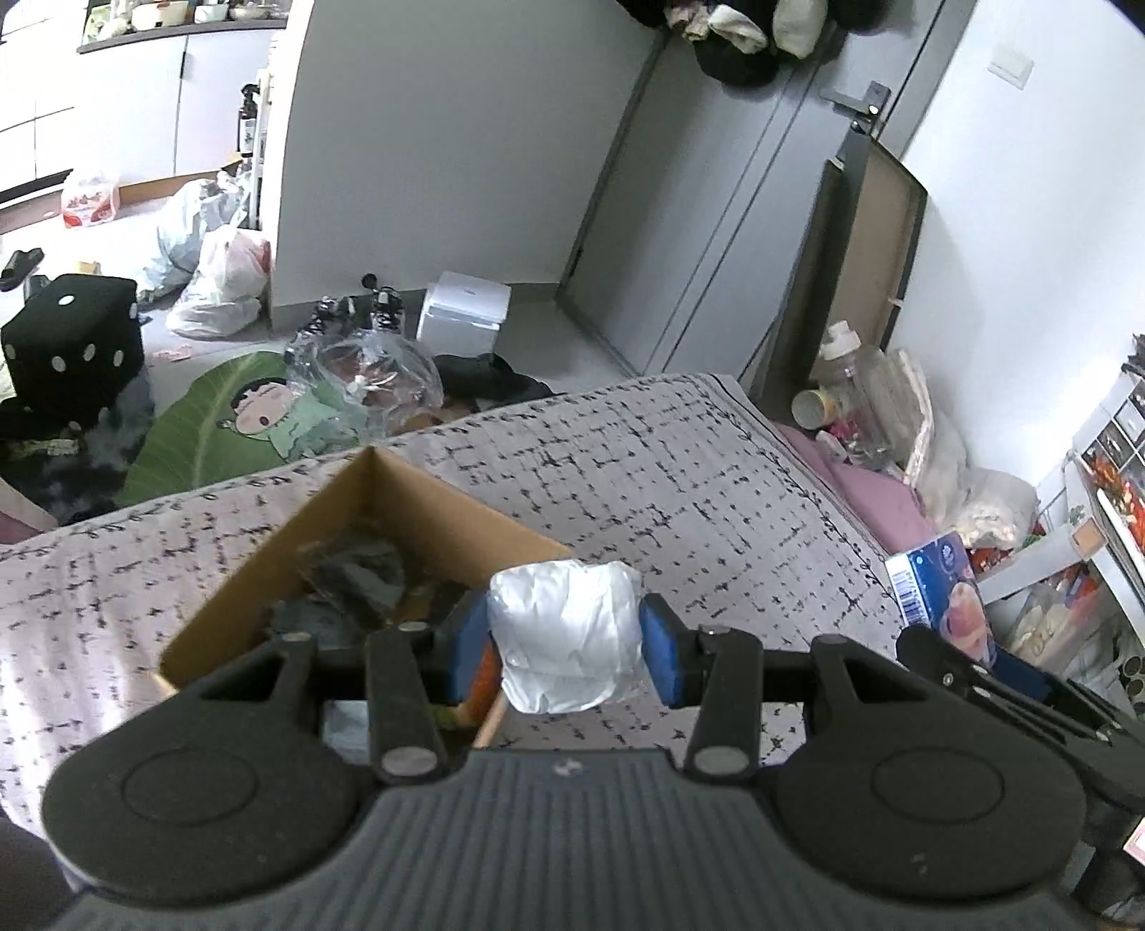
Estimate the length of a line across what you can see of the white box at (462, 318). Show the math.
Real size ≈ 19.5 cm
Edges: (421, 309), (500, 326)
Apparent size = √((500 - 421)² + (326 - 309)²) = 81 px
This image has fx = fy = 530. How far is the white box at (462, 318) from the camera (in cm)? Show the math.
Depth = focal length · real size / apparent size = 530 · 19.5 / 81 = 127.6 cm
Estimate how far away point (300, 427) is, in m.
0.973
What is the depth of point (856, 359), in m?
0.686
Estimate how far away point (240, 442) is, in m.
0.905
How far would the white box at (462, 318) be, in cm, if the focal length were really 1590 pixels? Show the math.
Depth = focal length · real size / apparent size = 1590 · 19.5 / 81 = 382.8 cm
